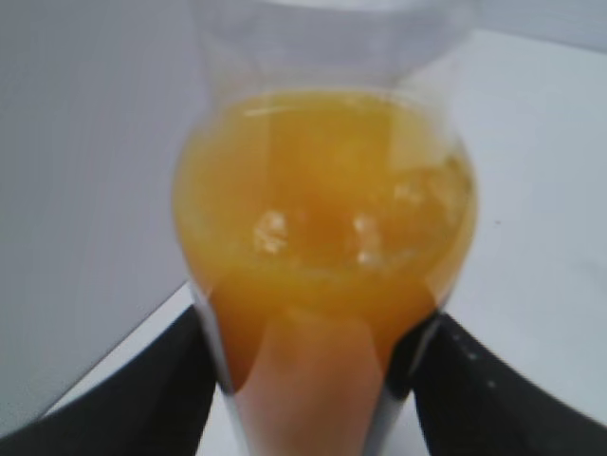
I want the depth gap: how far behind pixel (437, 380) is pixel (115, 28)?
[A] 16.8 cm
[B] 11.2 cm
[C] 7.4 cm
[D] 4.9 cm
[B] 11.2 cm
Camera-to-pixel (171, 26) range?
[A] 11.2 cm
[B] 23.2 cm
[B] 23.2 cm
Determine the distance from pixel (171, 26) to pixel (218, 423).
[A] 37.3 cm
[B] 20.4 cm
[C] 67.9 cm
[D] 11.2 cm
[B] 20.4 cm
